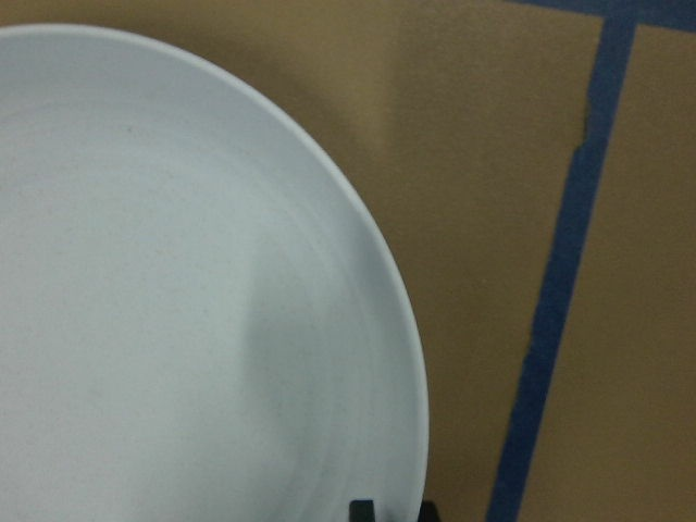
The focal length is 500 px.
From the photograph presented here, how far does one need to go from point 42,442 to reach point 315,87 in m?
0.158

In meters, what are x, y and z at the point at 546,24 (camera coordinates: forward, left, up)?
(0.158, -0.062, 0.074)

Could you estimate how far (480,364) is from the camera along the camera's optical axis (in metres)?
0.166

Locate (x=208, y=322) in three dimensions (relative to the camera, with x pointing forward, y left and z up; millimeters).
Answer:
(171, 48, -21)

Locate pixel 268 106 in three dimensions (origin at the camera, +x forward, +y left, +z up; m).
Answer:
(0.143, 0.023, 0.044)

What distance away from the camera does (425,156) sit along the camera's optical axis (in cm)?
16.4

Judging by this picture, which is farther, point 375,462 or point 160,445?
point 160,445

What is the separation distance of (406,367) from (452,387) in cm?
3.2

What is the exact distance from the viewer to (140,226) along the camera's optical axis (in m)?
0.170

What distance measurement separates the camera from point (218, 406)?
174mm

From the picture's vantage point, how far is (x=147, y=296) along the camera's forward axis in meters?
0.172

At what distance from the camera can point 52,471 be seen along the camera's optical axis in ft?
0.590

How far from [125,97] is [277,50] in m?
0.051

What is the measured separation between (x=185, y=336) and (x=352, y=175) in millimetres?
79

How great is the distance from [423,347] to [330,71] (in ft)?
0.318

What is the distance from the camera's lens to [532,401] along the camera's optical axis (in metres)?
0.165

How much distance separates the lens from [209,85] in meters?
0.145

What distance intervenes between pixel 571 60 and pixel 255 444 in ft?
0.537

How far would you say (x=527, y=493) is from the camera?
6.57 inches
